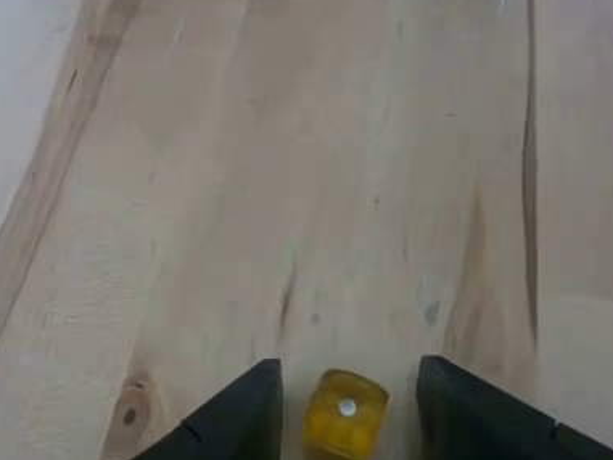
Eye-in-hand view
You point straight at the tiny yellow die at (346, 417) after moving 0.3 cm left and 0.1 cm down.
